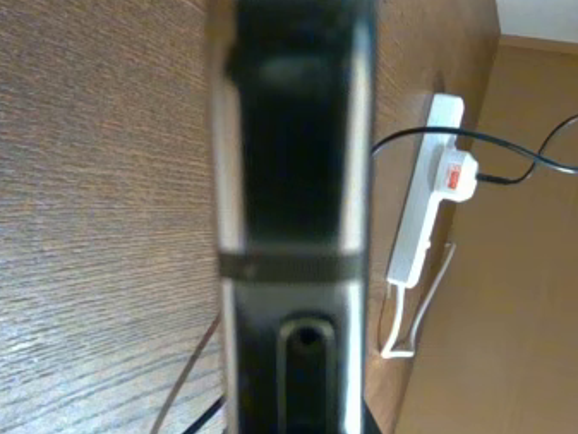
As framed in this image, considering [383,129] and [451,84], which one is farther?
[451,84]

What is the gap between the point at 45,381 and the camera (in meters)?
0.18

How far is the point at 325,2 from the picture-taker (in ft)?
0.17

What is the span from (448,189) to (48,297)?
45.0 cm

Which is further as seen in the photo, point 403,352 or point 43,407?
point 403,352

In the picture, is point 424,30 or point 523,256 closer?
point 424,30

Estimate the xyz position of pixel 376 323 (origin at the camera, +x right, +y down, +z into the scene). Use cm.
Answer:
(9.4, 11.3, 59.3)

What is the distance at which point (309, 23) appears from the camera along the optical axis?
51mm

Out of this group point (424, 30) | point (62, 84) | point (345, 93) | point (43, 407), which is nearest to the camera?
point (345, 93)

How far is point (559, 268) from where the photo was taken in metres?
0.85

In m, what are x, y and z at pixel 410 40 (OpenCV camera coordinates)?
(0.102, -0.148, 0.461)

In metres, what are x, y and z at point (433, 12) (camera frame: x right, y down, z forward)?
(0.132, -0.187, 0.501)

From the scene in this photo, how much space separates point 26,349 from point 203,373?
0.377 feet

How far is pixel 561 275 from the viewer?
0.85m

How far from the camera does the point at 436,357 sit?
930mm

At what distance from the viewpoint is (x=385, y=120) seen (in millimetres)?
446

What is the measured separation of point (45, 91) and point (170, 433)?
6.69 inches

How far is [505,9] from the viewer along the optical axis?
80.8cm

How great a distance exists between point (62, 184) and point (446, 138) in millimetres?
468

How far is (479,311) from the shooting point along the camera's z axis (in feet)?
2.97

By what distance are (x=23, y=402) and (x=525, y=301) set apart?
2.765ft

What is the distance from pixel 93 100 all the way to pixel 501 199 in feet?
2.74

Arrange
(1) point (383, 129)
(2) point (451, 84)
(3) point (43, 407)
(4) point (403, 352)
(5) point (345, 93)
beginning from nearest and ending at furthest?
(5) point (345, 93), (3) point (43, 407), (1) point (383, 129), (2) point (451, 84), (4) point (403, 352)
